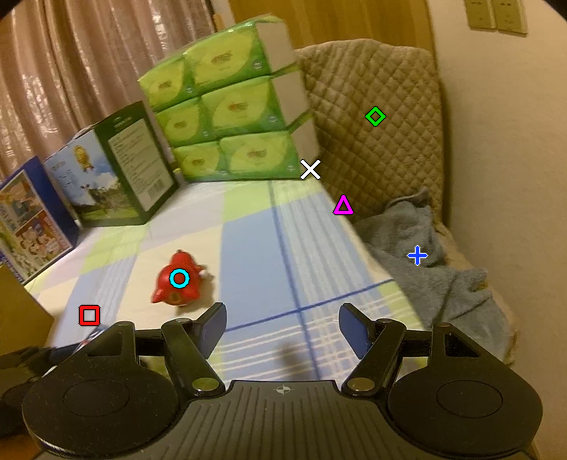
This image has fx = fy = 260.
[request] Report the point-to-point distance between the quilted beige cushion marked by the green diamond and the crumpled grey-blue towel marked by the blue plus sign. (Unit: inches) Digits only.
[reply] 12.8
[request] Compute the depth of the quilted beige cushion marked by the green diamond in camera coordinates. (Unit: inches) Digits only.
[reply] 20.3
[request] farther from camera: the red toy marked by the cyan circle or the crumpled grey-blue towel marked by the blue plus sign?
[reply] crumpled grey-blue towel
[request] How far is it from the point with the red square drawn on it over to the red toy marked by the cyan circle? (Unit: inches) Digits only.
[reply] 7.2
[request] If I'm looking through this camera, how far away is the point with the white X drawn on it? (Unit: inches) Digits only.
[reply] 16.1
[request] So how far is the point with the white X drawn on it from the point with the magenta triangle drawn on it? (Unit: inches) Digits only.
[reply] 9.2
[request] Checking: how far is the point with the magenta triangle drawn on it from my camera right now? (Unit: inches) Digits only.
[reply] 24.4
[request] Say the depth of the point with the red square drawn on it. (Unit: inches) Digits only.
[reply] 11.3
